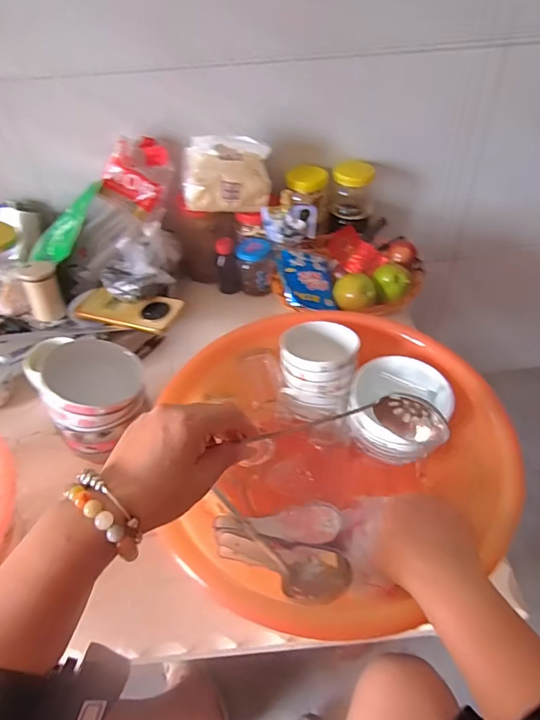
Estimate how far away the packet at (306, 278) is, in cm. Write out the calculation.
Opposite edges: (306, 250), (306, 309)
Real size ≈ 9.6 cm
Apparent size = 309 - 250 = 59 px
Focal length ≈ 460 px
Depth = focal length × real size / apparent size = 460 × 9.6 / 59 = 74.8 cm
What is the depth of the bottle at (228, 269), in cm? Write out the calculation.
Opposite edges: (221, 237), (232, 294)
Real size ≈ 10.4 cm
Apparent size = √((232 - 221)² + (294 - 237)²) = 58 px
Depth = focal length × real size / apparent size = 460 × 10.4 / 58 = 82.5 cm
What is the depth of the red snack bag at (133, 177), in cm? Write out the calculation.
Opposite edges: (141, 136), (141, 218)
Real size ≈ 13.4 cm
Apparent size = 218 - 136 = 82 px
Depth = focal length × real size / apparent size = 460 × 13.4 / 82 = 75.2 cm
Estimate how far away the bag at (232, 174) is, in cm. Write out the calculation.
Opposite edges: (181, 176), (269, 177)
Real size ≈ 14.2 cm
Apparent size = √((269 - 181)² + (177 - 176)²) = 88 px
Depth = focal length × real size / apparent size = 460 × 14.2 / 88 = 74.2 cm
